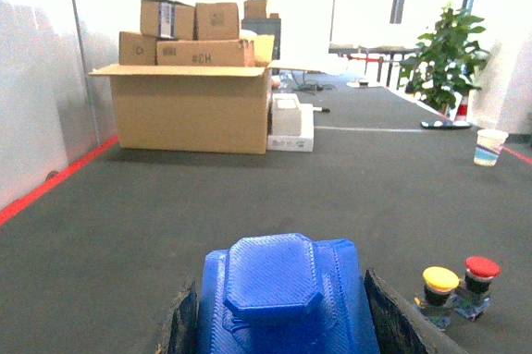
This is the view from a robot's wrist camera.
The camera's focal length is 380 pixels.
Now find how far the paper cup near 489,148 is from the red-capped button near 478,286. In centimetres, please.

approximately 73.0 cm

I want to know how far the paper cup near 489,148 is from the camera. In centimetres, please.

approximately 103.2 cm

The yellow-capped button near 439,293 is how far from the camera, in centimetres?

approximately 44.6 cm

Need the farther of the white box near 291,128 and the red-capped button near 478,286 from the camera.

the white box

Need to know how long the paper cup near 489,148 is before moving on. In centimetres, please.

approximately 10.1 cm

